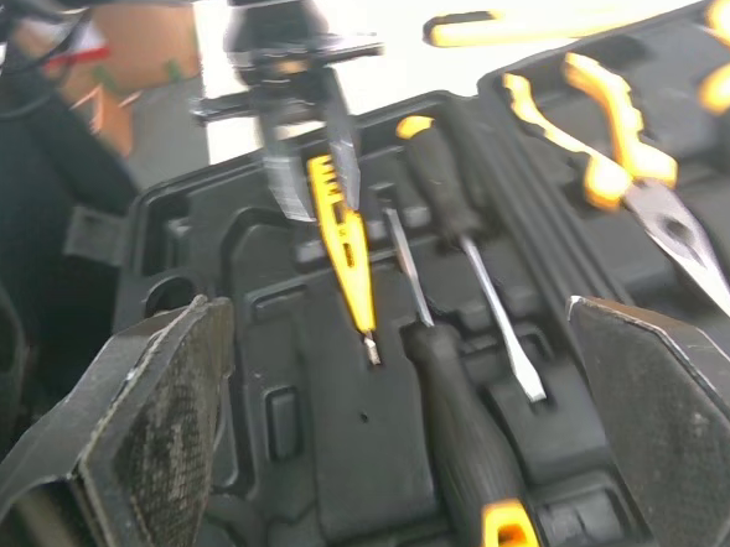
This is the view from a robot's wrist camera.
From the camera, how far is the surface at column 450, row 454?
It's 155 mm away.
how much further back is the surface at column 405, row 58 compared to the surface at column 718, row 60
The gap is 99 mm.
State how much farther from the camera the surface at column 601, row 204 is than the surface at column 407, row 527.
My estimate is 45 mm.
